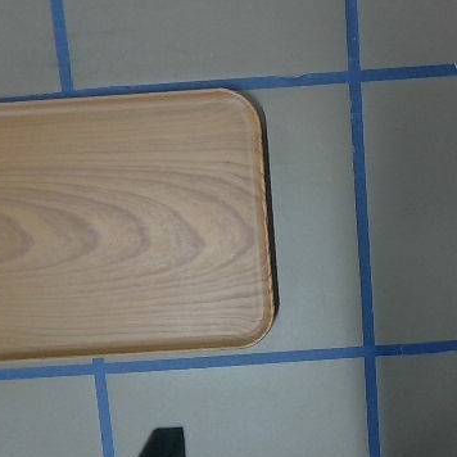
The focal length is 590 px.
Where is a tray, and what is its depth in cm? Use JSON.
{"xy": [80, 225], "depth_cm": 51.2}
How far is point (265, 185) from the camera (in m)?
0.502
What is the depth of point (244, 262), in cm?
51.6
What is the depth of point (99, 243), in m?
0.514
